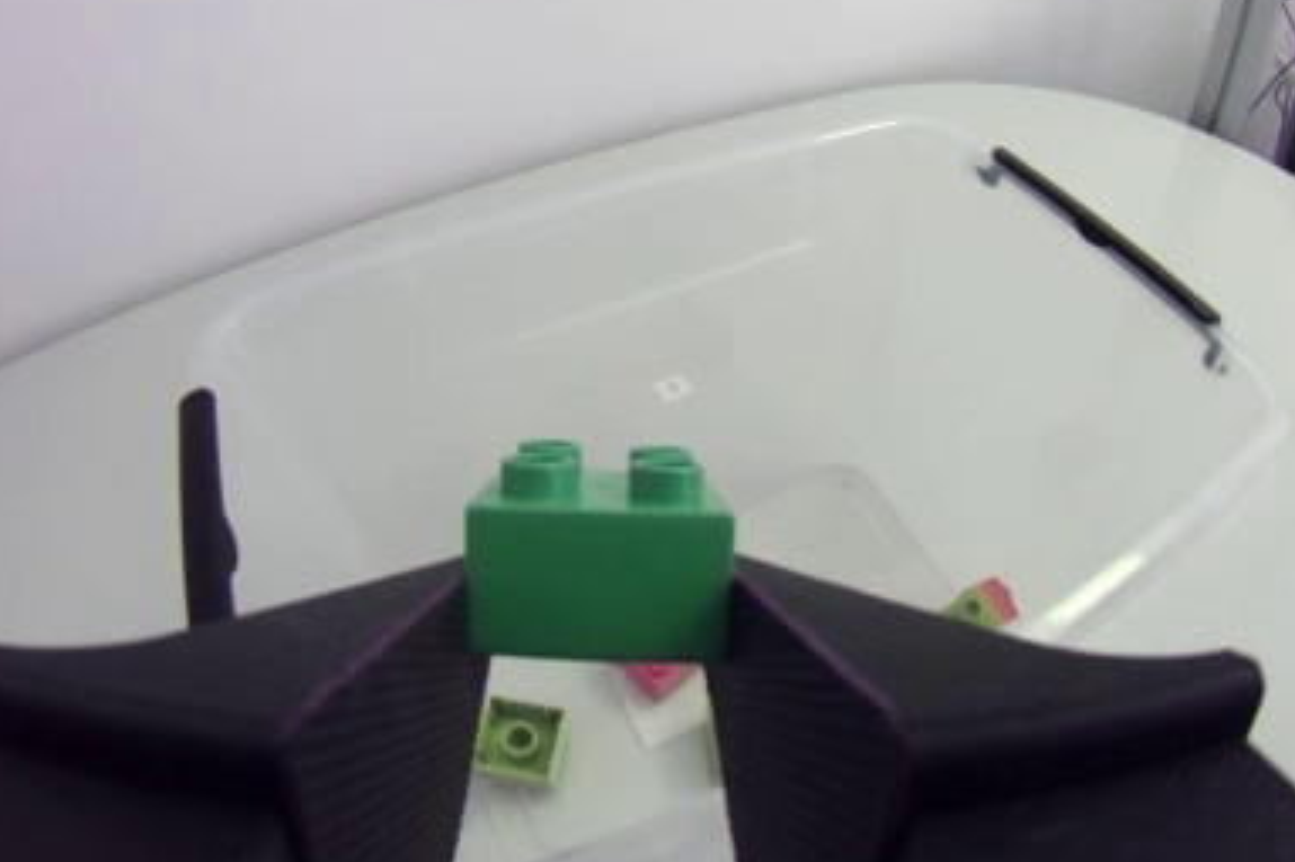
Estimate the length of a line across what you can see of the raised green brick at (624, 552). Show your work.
Physical size ~ 3.4 cm
Opposite edges: (464, 548), (734, 555)
Size in the image = sqrt((734 - 464)**2 + (555 - 548)**2) = 270 px
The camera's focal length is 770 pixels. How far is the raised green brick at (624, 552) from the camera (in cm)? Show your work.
Distance from the camera = focal length * physical size / size in the image = 770 * 3.4 / 270 = 9.7 cm
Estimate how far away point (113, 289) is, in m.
0.514
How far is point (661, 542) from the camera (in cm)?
9.3
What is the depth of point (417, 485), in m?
0.271
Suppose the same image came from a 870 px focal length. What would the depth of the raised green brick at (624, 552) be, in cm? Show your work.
Distance from the camera = focal length * physical size / size in the image = 870 * 3.4 / 270 = 11.0 cm
